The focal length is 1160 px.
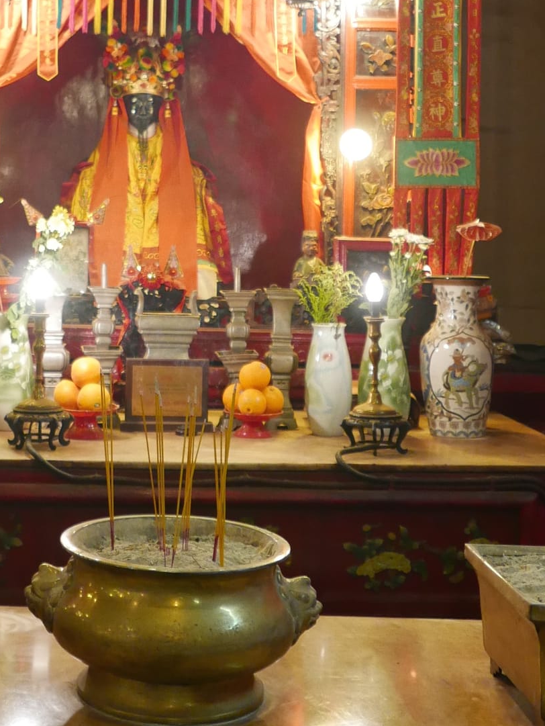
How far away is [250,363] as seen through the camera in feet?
13.1

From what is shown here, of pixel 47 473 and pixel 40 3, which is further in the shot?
pixel 40 3

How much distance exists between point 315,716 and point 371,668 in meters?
0.24

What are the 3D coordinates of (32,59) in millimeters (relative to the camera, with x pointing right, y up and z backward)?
(-966, 1225, -4518)

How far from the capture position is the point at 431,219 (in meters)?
4.43

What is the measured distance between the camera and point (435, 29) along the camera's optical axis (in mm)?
4365

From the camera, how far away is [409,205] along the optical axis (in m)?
4.42

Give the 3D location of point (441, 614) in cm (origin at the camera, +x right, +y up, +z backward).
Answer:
(48, -71, -357)

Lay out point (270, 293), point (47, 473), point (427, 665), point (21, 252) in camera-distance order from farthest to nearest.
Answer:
point (21, 252), point (270, 293), point (47, 473), point (427, 665)

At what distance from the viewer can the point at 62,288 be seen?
445 cm

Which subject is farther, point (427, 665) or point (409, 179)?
point (409, 179)

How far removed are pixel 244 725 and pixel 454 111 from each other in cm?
315

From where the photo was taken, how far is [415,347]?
177 inches

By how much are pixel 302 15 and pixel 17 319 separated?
182cm

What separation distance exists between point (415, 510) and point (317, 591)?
37 centimetres

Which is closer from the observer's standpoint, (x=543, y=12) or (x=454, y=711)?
(x=454, y=711)

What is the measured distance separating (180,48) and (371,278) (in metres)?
1.79

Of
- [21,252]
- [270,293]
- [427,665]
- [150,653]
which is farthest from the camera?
[21,252]

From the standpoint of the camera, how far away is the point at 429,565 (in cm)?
355

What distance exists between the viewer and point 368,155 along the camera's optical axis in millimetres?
4416

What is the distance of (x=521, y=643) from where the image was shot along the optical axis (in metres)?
1.79

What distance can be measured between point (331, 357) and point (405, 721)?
7.42ft

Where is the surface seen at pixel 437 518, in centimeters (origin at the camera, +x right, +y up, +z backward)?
(47, -44, -354)
